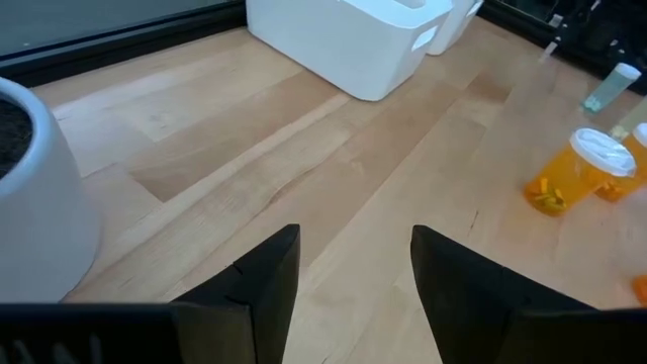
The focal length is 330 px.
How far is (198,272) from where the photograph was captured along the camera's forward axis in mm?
177

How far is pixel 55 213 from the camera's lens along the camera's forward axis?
0.427ft

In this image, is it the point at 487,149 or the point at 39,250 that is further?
the point at 487,149

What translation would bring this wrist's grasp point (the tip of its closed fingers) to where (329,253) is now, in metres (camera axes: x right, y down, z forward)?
(-0.008, 0.023, 0.095)

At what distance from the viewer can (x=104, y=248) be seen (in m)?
0.173

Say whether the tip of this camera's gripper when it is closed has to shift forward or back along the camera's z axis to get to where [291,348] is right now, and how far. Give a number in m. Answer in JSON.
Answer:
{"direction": "forward", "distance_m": 0.054}

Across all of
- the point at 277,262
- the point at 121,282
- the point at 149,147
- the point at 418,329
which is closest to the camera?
the point at 277,262

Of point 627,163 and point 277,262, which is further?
point 627,163

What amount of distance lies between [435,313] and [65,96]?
28.4 cm

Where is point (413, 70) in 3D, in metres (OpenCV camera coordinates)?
(0.099, -0.131, 0.370)

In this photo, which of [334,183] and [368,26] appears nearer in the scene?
[334,183]

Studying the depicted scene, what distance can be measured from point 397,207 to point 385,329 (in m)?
0.091

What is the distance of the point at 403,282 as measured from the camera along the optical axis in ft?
0.667

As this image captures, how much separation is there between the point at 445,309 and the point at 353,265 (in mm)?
123

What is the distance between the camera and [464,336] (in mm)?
73

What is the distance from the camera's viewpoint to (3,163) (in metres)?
0.124

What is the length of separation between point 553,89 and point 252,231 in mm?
487

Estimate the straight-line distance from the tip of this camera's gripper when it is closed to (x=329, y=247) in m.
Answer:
0.100

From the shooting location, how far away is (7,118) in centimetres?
13.6

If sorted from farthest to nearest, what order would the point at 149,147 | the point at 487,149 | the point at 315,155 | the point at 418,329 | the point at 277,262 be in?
the point at 487,149
the point at 315,155
the point at 149,147
the point at 418,329
the point at 277,262

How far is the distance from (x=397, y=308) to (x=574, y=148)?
187mm

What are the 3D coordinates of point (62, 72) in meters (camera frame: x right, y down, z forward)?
(-0.202, -0.086, 0.247)

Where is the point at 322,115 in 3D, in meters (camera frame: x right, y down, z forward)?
(-0.003, -0.063, 0.295)

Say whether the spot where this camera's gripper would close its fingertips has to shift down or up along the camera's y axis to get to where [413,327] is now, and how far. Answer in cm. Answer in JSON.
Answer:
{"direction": "down", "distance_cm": 6.2}

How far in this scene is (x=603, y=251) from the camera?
0.268 metres

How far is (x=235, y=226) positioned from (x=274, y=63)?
20.0 centimetres

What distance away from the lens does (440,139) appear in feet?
1.035
